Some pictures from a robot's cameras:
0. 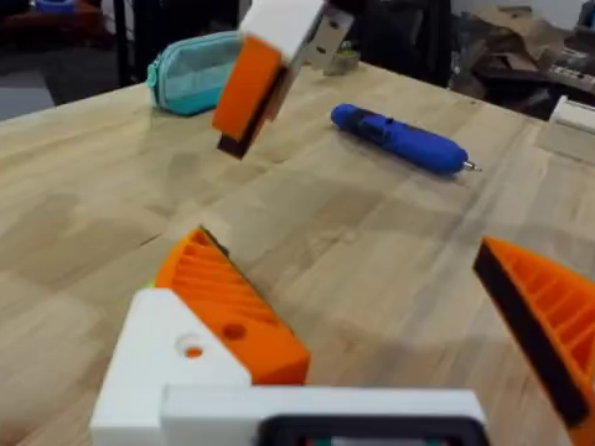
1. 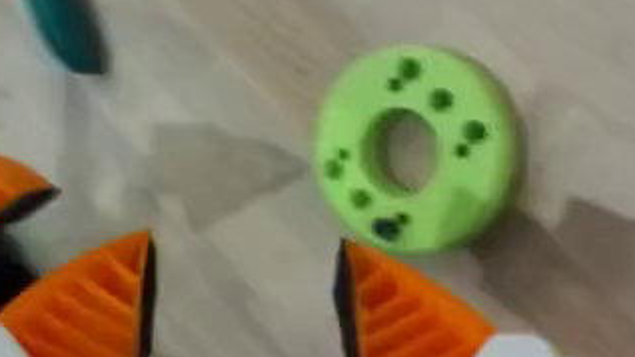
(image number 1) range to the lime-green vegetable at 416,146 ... 33.5 cm
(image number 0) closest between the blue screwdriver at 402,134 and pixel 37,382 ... pixel 37,382
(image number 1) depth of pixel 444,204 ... 31.2 cm
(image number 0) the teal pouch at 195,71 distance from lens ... 65.3 cm
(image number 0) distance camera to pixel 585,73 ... 142.3 cm
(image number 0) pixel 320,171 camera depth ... 59.1 cm
